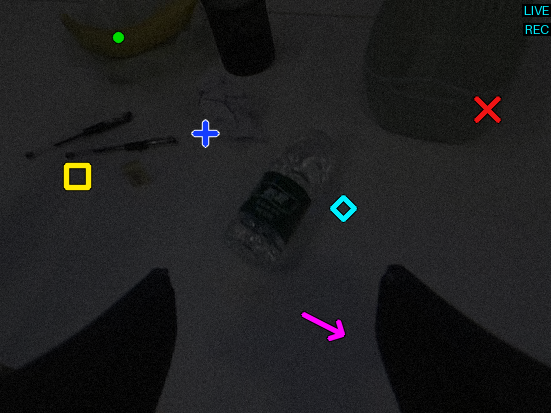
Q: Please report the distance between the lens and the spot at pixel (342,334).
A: 0.389 m.
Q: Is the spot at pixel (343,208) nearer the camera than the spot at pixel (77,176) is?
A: Yep.
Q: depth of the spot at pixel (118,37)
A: 0.651 m.
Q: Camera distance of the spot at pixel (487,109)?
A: 0.412 m.
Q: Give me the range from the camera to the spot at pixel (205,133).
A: 0.556 m.
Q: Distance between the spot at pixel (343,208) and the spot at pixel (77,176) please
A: 0.347 m.
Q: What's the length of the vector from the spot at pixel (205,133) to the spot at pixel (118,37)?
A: 0.237 m.
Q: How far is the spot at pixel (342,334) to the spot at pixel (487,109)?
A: 0.256 m.
